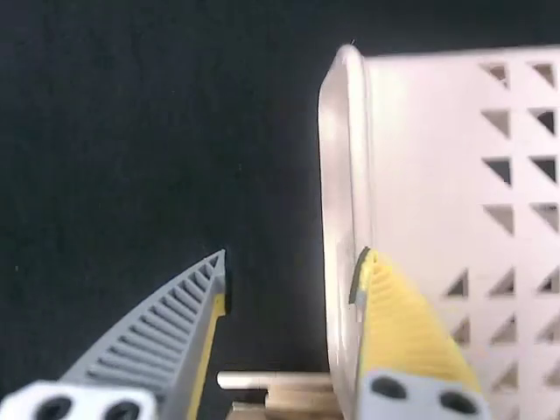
### Range to the spot at (x=63, y=229)? Give it in millimetres. Leave out the unit.
189

### Figure out whether the spot at (x=200, y=117) or the spot at (x=529, y=148) is nearer the camera.
spot at (x=529, y=148)

### How far is the spot at (x=210, y=110) from the spot at (x=529, y=148)? Give it in millimetres. Leave out the unit.
131

### Depth ordering question: the spot at (x=210, y=110) in front of the spot at (x=105, y=373) relative to the camera?
No

### How far is the spot at (x=200, y=117) to the spot at (x=274, y=381)? Give it in millimetres. Leave out the unit.
130

### Compare the depth of the spot at (x=274, y=381) and the spot at (x=478, y=311). Which is farther?
spot at (x=274, y=381)

